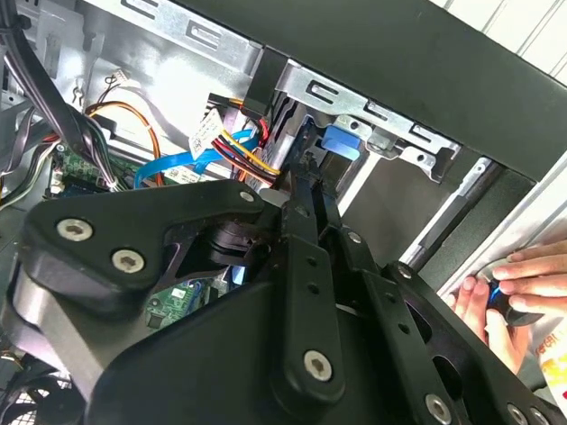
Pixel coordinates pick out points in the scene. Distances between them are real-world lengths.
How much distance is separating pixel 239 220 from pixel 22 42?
135mm

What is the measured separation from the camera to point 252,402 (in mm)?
59

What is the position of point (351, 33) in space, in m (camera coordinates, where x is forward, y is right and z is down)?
(0.121, 0.023, -0.061)

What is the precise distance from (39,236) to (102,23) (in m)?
0.204

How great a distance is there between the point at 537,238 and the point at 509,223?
45 mm

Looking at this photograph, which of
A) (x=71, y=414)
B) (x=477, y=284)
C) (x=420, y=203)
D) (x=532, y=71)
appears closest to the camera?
(x=532, y=71)

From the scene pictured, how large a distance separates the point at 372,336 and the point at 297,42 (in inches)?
3.81

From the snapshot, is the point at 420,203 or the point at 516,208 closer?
the point at 420,203

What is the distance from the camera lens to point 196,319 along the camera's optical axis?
0.228 ft

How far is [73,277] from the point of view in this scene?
6.4 cm

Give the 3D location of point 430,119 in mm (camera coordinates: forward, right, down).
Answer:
(139, 57, -36)

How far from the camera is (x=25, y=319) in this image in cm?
7.2

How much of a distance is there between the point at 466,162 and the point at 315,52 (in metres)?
0.082

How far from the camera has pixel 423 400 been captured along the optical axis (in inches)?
2.56

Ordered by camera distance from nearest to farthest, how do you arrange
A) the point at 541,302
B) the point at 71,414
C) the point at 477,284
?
the point at 71,414 → the point at 541,302 → the point at 477,284

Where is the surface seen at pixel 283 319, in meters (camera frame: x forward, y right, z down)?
(0.070, 0.000, 0.021)

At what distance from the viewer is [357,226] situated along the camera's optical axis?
0.287 m

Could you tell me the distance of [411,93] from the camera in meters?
0.133

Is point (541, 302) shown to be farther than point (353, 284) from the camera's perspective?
Yes

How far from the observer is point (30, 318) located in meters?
0.071

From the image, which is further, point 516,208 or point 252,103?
point 516,208

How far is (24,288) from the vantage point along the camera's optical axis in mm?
68
